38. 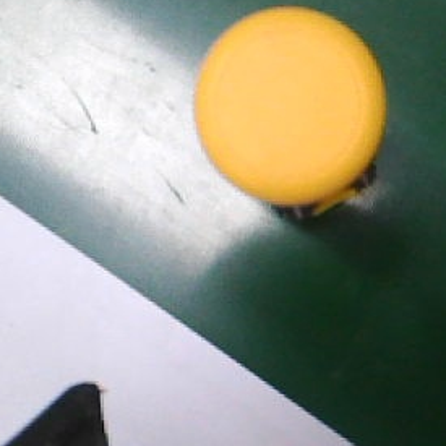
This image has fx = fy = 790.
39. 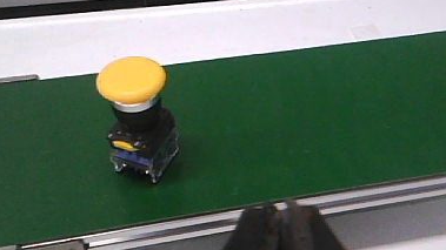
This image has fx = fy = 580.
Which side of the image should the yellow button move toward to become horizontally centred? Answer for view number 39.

right

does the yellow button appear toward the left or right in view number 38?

right

